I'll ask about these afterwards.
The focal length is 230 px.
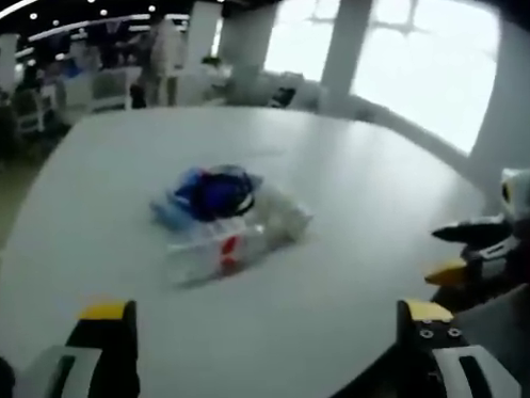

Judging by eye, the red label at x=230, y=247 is 27.8 cm from the camera.
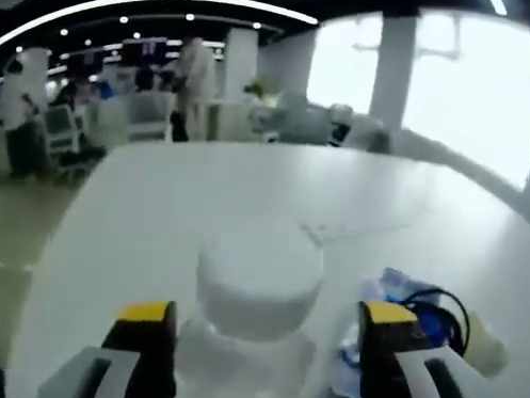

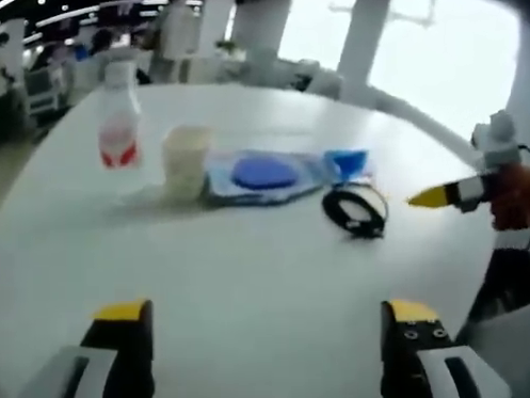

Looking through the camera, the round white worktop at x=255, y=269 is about 22.4 cm away.
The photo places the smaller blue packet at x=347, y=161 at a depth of 42.7 cm.
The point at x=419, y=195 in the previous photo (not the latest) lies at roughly 65.8 cm from the camera.
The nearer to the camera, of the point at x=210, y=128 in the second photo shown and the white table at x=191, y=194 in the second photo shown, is the white table at x=191, y=194 in the second photo shown.
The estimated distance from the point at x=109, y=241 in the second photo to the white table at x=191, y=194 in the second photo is 19.4 cm.
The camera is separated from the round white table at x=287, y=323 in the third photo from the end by 24.6 cm.
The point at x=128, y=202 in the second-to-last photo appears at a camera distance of 37.5 cm.
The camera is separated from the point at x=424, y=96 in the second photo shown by 198.2 cm.
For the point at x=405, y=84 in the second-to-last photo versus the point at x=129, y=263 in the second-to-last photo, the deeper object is the point at x=405, y=84 in the second-to-last photo.
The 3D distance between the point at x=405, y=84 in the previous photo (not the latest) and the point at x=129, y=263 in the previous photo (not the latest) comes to 312.3 cm.
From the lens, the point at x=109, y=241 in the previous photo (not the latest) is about 27.4 cm away.
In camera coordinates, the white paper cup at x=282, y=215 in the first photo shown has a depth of 34.4 cm.
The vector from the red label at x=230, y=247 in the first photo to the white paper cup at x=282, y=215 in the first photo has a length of 10.3 cm.
